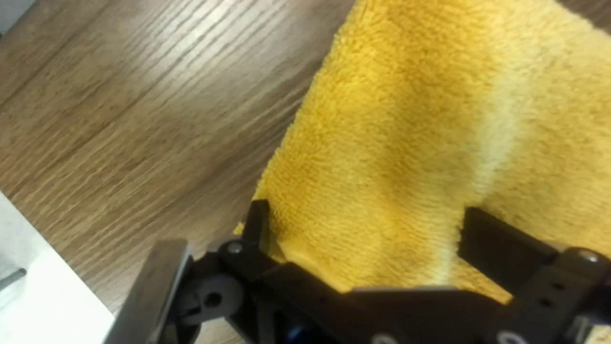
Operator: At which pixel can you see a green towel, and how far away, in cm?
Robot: I can't tell, because I don't see any green towel.
